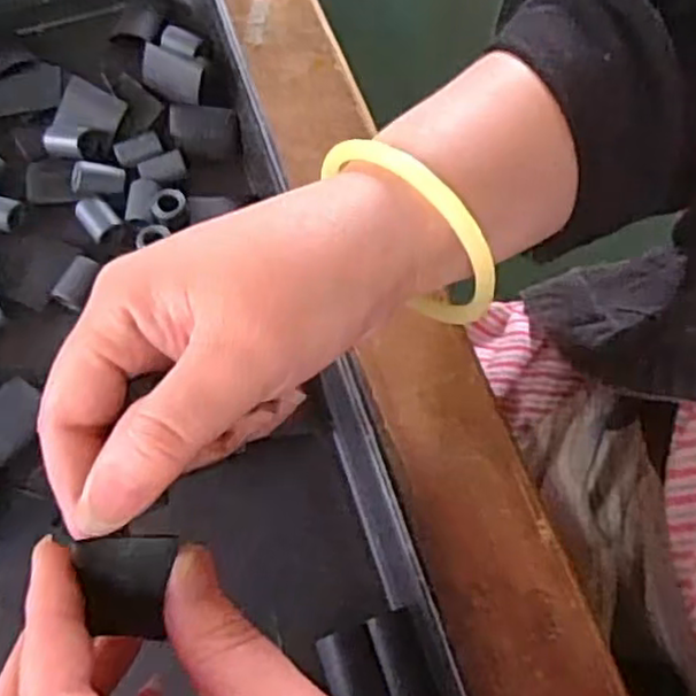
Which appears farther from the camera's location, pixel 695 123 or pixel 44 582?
pixel 695 123

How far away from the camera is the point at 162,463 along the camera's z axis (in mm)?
208

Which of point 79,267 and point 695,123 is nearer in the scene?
point 695,123

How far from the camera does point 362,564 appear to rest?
31.6 centimetres

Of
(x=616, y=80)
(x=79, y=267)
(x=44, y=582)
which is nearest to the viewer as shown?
(x=44, y=582)

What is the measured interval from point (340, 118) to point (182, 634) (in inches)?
10.44

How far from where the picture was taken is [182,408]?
0.675ft

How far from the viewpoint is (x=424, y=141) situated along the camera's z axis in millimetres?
238

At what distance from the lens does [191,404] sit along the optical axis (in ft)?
0.676

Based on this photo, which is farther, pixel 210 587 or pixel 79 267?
pixel 79 267

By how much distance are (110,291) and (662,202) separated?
0.204m

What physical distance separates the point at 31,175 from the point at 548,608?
287mm

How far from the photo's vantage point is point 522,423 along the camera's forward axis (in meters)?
0.432

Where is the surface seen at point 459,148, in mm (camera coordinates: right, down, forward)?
(35, -62, 237)

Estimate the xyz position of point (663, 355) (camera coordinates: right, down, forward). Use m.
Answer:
(0.115, 0.001, 0.286)

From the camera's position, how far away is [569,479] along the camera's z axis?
406 millimetres

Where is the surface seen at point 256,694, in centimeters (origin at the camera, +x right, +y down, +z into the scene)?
(-2.1, 8.2, 20.1)

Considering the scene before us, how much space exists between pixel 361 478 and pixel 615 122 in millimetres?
164

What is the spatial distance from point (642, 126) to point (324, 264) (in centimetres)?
14.0

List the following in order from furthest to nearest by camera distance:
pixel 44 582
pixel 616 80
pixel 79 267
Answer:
pixel 79 267 > pixel 616 80 > pixel 44 582

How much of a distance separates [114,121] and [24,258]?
2.90 inches

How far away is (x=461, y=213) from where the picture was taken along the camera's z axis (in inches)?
9.05

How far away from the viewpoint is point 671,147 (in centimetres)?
28.2
